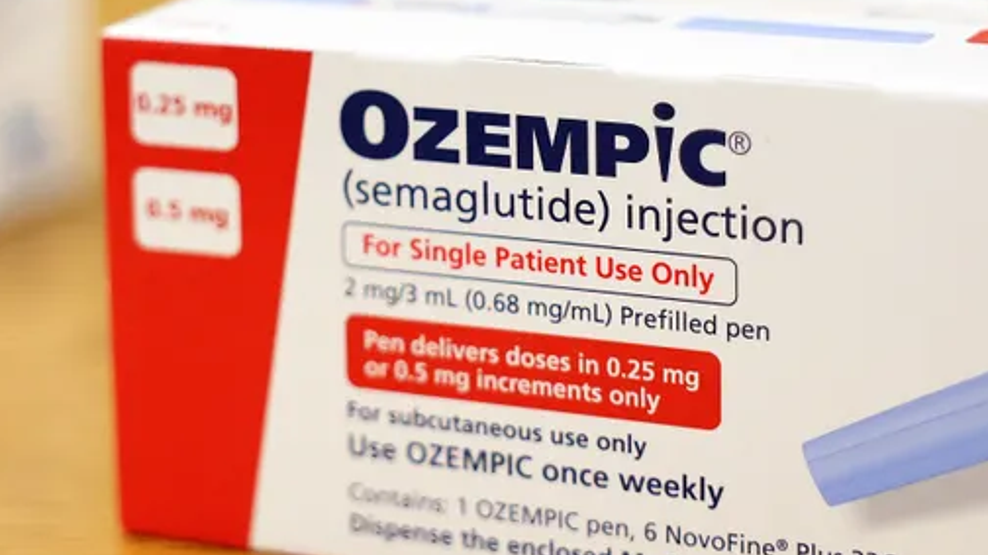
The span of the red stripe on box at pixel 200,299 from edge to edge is two centimetres.
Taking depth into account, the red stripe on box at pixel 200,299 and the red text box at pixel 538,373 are four centimetres apart.
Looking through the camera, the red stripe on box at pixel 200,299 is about forty centimetres away.
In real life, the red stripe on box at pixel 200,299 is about six centimetres long.
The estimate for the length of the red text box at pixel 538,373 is four centimetres.
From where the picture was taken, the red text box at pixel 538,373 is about thirty-eight centimetres away.
